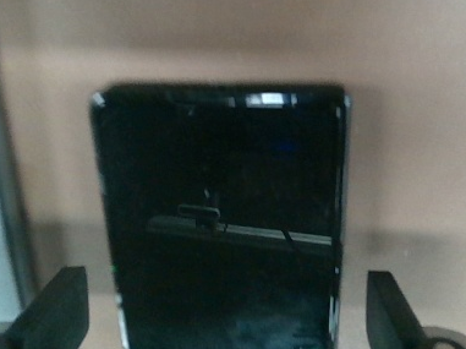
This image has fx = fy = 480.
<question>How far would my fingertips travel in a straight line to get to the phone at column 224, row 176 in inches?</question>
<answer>2.0 inches in a straight line.</answer>
